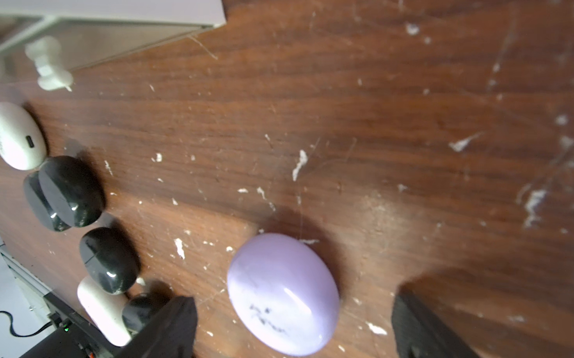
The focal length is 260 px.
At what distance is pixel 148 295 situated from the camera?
19.6 centimetres

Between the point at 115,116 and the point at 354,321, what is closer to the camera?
the point at 354,321

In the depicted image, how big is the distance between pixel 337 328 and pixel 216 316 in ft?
0.269

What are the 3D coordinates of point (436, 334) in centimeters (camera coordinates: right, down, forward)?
(4.2, 4.0, 7.6)

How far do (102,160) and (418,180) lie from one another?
178 millimetres

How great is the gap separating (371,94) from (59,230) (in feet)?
0.765

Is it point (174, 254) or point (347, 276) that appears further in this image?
point (174, 254)

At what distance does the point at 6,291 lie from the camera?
58.9cm

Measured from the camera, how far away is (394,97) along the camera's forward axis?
73 millimetres

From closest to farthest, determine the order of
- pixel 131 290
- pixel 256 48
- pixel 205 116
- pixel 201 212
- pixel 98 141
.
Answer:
pixel 256 48, pixel 205 116, pixel 201 212, pixel 98 141, pixel 131 290

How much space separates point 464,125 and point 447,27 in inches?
0.92

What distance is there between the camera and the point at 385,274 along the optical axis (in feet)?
0.317

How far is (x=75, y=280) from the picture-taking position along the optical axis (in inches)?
11.88

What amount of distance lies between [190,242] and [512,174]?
14.3 centimetres

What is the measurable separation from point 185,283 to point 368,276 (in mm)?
120

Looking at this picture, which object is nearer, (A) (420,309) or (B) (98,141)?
(A) (420,309)

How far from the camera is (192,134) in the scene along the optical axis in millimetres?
116

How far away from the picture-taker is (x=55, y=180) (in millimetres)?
168

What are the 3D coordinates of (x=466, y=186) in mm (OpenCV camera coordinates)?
(50, 2, 73)

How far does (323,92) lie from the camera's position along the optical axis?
82 mm

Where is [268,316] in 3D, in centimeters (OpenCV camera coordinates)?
(-0.7, 4.7, 9.9)

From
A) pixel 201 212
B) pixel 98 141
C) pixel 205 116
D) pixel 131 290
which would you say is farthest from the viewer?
pixel 131 290

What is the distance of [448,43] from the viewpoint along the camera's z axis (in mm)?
63
